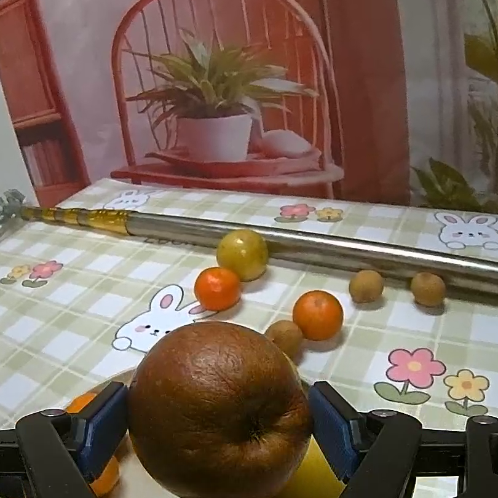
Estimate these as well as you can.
If the tangerine at (317, 313) were exchanged with the yellow-green fruit at (241, 251), would the tangerine at (317, 313) have to travel rightward in the camera's view?
A: yes
B: no

B

If the frame were rotated by one half-turn, where would the tangerine at (317, 313) sit relative to the yellow-green fruit at (241, 251), left or right?
A: right
B: left

B

